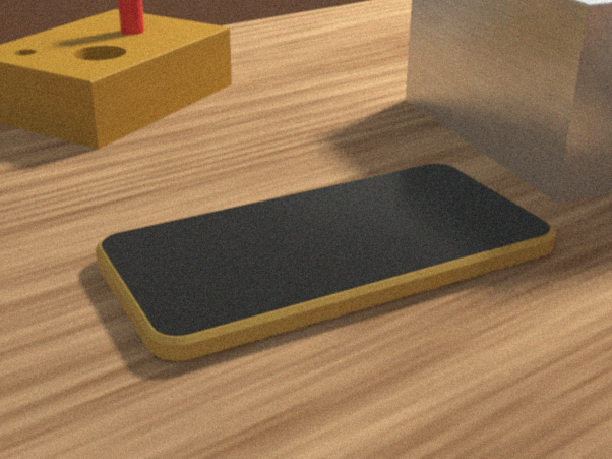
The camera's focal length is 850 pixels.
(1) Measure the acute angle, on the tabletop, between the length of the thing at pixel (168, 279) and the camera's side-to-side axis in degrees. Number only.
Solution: 28
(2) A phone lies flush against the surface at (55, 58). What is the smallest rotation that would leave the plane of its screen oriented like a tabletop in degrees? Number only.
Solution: 0
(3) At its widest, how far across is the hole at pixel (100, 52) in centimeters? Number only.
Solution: 2.4
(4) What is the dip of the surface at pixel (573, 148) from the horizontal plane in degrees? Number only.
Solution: 90
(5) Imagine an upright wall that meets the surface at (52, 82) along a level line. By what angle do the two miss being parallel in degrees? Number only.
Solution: 0
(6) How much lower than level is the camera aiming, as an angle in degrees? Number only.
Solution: 28
